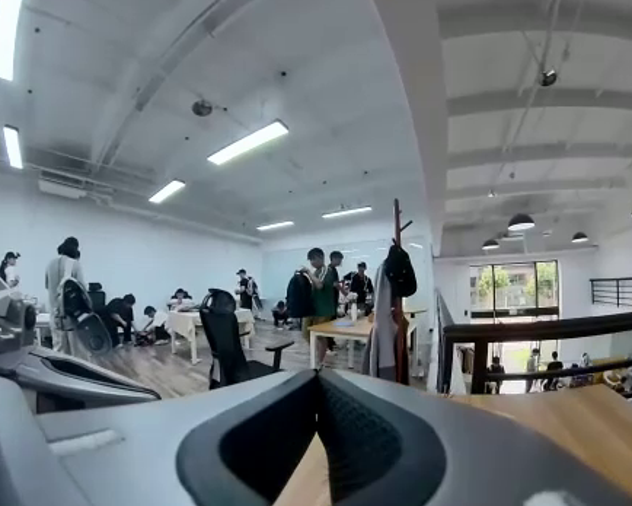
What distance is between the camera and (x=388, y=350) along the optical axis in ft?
3.75

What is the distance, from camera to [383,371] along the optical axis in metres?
1.12

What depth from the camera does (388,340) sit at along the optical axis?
1157 millimetres

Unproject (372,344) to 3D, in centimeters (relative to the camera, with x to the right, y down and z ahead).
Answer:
(32.4, 53.1, 118.6)

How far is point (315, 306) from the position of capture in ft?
9.44

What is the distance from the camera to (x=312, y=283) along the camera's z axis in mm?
2852

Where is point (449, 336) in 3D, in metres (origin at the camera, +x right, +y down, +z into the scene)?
(0.604, 0.374, 0.863)

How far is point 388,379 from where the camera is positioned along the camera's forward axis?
43.08 inches

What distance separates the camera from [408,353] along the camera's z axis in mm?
1194

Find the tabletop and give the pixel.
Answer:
[602, 457]

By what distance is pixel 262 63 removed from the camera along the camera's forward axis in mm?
2051
